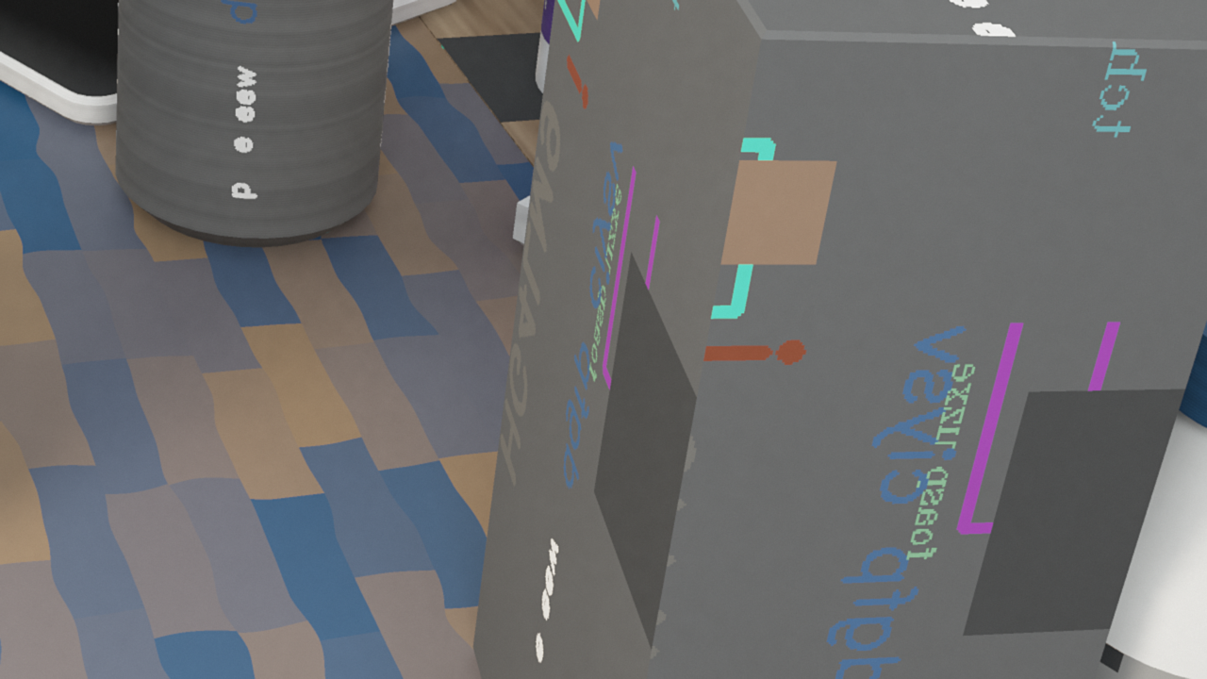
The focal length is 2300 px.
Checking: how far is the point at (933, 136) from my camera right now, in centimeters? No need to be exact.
28 cm
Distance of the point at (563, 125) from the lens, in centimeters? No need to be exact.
36 cm
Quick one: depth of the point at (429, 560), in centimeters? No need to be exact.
46 cm
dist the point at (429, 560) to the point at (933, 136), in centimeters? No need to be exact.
20 cm
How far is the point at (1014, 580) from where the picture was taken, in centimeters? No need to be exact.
32 cm
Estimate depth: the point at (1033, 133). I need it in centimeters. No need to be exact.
28 cm
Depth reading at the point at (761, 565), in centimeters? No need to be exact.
31 cm
